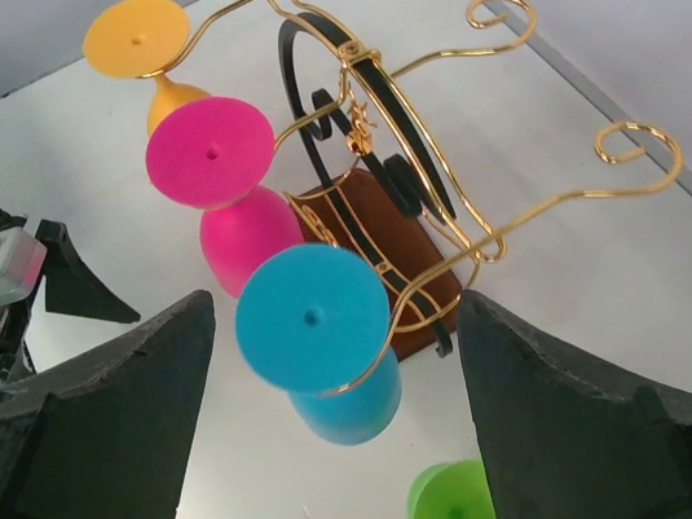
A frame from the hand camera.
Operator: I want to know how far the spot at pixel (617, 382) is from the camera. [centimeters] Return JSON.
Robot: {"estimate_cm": 8.3}
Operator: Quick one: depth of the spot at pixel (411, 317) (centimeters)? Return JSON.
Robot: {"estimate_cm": 51.7}
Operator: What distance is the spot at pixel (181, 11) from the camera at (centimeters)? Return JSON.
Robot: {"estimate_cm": 35.3}
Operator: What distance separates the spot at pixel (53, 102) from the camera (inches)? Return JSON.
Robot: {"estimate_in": 26.3}
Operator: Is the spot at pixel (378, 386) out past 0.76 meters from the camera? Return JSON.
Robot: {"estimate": false}
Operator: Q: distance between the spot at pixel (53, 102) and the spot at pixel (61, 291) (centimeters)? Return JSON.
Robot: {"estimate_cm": 37.4}
